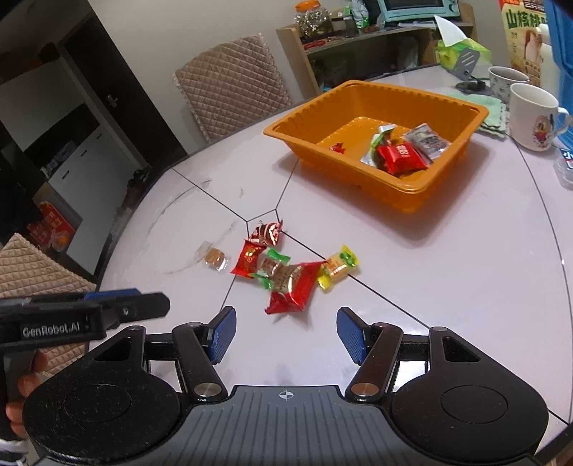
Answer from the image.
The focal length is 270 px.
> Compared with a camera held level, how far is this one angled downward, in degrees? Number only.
44
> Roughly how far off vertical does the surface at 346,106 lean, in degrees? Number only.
16
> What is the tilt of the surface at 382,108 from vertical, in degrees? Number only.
15
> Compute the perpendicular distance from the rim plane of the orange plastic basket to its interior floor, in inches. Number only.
2.7
